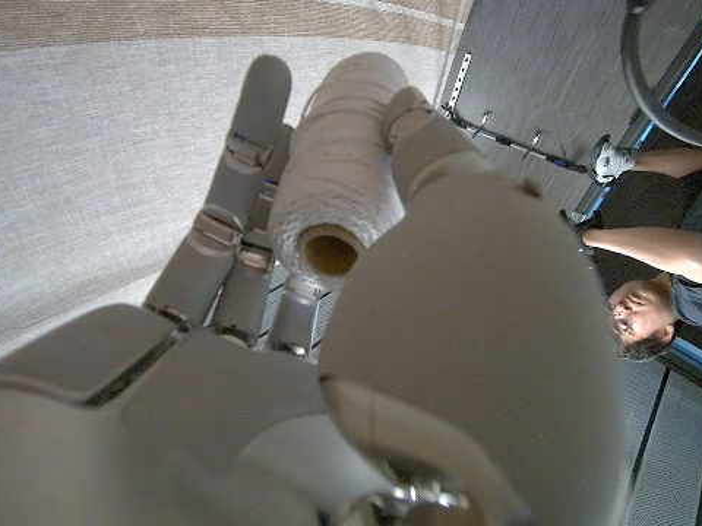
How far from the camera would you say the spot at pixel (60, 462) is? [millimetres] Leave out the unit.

41

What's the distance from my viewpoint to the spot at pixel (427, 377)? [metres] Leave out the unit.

0.052

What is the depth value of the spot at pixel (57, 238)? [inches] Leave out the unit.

15.7

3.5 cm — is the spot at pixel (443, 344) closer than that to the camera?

no

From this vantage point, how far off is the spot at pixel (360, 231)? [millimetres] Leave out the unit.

106

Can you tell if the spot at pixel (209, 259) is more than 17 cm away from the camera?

no

